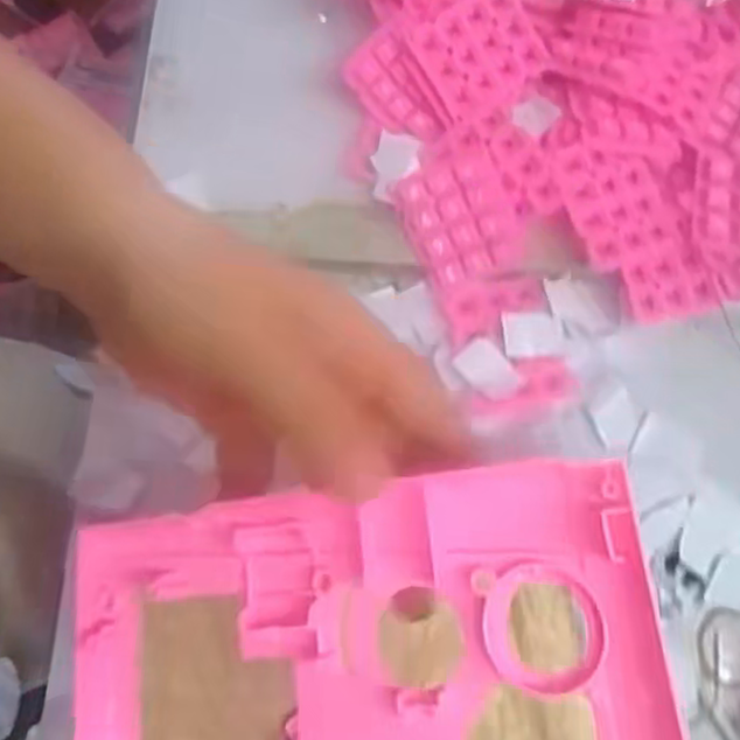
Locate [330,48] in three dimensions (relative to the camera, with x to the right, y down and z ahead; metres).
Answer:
(-0.020, -0.172, 0.406)

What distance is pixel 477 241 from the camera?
1.265 feet

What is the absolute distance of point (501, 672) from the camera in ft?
0.753

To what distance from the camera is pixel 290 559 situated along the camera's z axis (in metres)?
0.254

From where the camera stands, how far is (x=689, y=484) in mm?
388

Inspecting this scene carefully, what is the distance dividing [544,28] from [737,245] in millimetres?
139

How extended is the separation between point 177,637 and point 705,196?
0.301 m

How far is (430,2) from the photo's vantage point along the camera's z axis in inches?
15.04

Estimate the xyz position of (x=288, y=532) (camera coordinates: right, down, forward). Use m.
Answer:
(-0.024, 0.043, 0.253)

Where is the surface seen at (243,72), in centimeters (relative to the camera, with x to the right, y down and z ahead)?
(-6.7, -16.1, 41.1)

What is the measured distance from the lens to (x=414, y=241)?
392 millimetres

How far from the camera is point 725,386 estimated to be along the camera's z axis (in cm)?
40.5

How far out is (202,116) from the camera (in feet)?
1.340

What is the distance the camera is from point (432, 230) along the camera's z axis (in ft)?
1.273

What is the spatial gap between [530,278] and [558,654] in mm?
158
